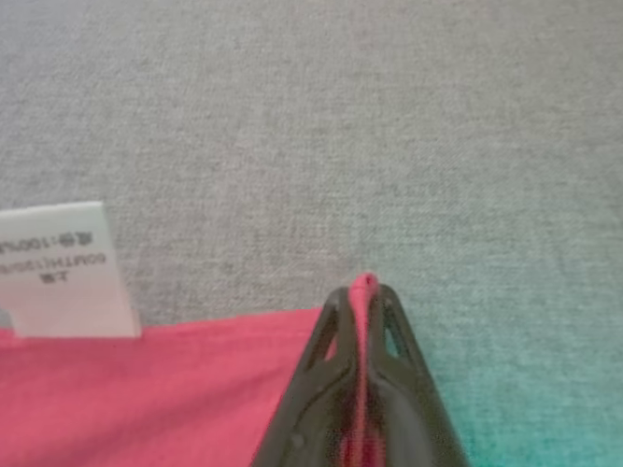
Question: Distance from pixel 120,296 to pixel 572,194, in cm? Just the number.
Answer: 11.5

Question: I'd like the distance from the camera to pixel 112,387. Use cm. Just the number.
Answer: 10.2

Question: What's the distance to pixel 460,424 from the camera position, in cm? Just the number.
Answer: 9.1

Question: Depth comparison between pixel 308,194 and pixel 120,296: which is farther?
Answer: pixel 308,194

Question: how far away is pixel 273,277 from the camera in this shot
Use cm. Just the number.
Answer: 11.5

